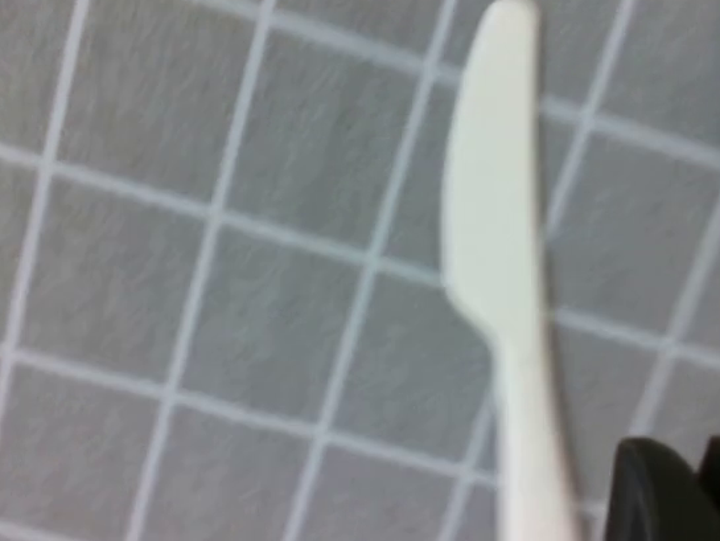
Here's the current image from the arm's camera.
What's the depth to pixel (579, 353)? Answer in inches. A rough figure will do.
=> Around 8 in.
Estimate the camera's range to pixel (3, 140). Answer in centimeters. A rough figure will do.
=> Around 18 cm.
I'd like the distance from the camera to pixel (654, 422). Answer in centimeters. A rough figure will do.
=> Around 20 cm.
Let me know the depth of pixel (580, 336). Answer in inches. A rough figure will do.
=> Around 8 in.
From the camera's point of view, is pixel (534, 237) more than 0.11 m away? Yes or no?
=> Yes.
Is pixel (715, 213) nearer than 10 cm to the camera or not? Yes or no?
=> No.
